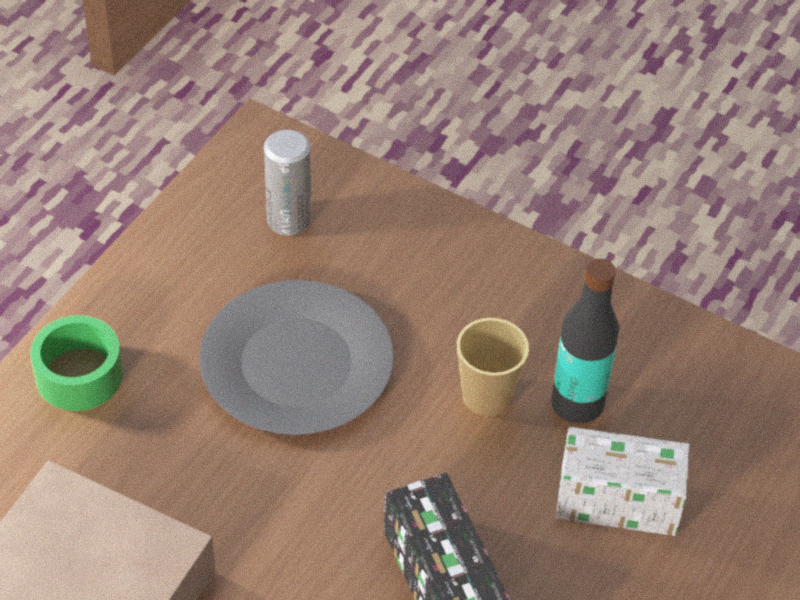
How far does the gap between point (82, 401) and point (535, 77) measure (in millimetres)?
1887

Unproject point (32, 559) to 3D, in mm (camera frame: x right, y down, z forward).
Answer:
(-366, 259, 1841)

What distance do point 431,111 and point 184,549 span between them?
6.317 ft

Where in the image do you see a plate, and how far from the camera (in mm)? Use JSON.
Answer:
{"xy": [296, 357], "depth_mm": 2093}

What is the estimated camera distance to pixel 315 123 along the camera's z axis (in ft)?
11.889

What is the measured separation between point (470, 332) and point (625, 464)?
0.755ft

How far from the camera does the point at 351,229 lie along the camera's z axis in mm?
2222

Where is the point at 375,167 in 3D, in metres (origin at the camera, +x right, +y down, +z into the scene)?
(-0.030, -0.164, 2.287)

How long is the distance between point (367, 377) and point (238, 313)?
0.566 ft

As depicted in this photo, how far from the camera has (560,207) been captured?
3.503 meters

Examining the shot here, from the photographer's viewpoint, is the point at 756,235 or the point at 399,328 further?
the point at 756,235

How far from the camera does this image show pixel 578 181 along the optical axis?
354.6cm

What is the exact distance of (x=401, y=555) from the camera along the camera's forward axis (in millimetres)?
1907

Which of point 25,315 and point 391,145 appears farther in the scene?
point 391,145

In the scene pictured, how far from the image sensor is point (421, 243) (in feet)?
7.254

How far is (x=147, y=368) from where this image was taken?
2.082m

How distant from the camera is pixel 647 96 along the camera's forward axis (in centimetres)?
369.7

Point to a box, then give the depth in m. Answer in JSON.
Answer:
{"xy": [623, 481], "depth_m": 1.912}

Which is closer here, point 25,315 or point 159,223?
point 159,223
